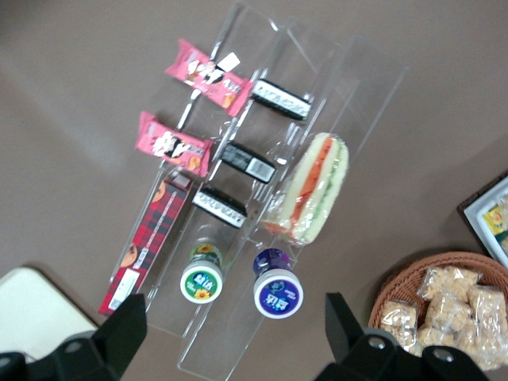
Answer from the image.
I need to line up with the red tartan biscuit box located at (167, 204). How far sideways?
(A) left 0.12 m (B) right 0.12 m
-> A
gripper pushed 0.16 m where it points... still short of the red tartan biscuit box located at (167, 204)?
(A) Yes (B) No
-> A
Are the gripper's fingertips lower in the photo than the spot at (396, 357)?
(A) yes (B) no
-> B
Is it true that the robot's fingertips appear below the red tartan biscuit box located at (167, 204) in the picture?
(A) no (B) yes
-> B
